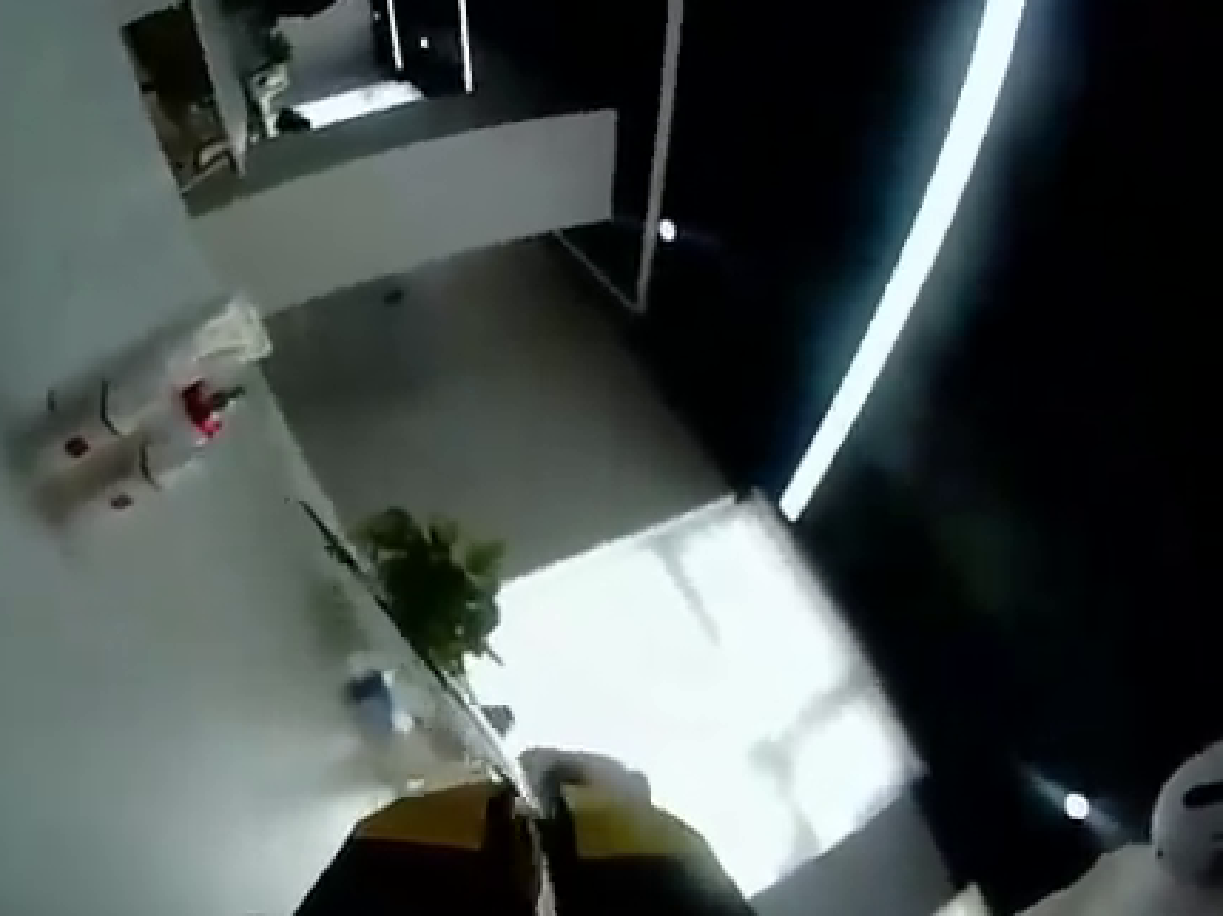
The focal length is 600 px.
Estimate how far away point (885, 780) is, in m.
2.285
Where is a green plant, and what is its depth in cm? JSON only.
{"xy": [436, 576], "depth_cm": 118.2}
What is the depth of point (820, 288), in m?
2.449
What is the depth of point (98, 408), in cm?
28.2
